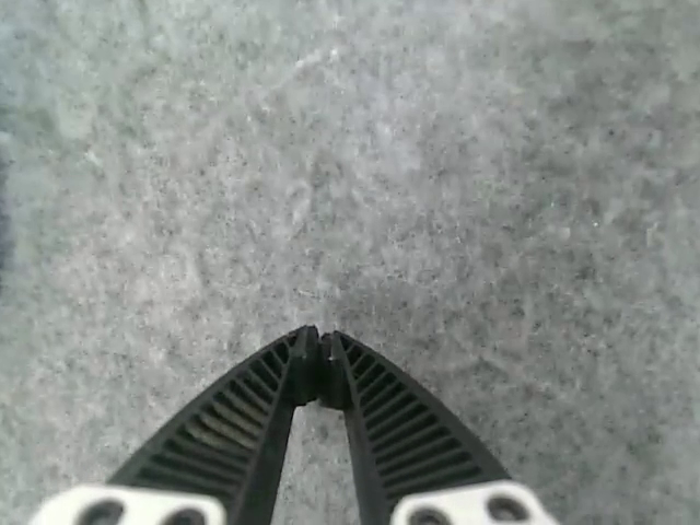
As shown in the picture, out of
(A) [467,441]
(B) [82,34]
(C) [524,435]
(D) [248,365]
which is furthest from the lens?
(B) [82,34]

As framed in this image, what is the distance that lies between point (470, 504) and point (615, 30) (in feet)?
0.461

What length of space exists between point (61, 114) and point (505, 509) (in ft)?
0.530

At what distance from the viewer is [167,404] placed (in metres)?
0.140

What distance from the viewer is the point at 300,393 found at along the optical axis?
4.61 inches

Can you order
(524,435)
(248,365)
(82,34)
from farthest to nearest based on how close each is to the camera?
(82,34), (524,435), (248,365)

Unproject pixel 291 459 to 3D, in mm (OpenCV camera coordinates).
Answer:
(-19, 54, 137)

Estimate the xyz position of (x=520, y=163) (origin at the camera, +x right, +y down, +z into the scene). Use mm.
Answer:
(46, -29, 142)

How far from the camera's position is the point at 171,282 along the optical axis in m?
0.144

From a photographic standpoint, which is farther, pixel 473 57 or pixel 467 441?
pixel 473 57

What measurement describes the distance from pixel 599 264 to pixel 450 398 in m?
0.056

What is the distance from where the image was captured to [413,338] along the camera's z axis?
0.452 ft

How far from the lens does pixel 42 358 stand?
14.4cm

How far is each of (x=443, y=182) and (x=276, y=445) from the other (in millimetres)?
85

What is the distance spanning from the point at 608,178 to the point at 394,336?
0.075m

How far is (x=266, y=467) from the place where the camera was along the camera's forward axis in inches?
3.53

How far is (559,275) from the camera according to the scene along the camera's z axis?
13.8cm

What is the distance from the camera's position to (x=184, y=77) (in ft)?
0.499

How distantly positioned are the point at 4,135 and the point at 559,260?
0.171m

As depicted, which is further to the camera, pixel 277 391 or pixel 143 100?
pixel 143 100

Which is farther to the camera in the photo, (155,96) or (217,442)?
(155,96)

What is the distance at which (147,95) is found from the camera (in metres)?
0.152

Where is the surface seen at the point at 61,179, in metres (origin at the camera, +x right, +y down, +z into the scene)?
(-0.091, -0.025, 0.150)
